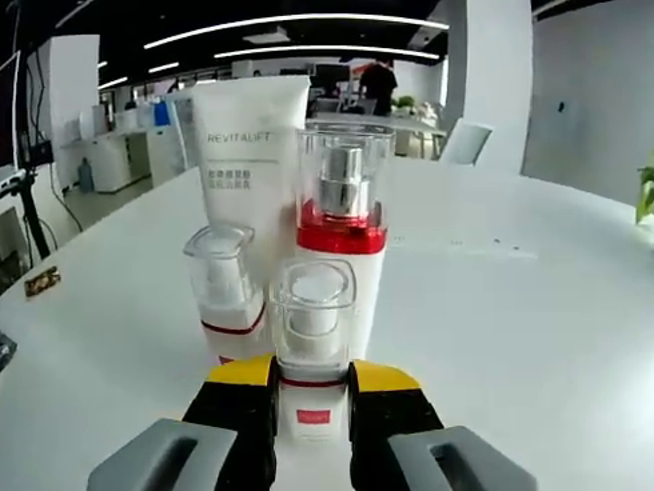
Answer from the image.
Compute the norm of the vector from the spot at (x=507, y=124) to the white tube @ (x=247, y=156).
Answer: 277 cm
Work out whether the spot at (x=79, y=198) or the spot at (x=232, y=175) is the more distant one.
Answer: the spot at (x=79, y=198)
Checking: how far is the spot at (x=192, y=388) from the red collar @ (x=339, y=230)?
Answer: 16 cm
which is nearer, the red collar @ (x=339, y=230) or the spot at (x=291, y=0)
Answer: the red collar @ (x=339, y=230)
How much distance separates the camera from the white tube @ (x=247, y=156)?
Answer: 12 cm
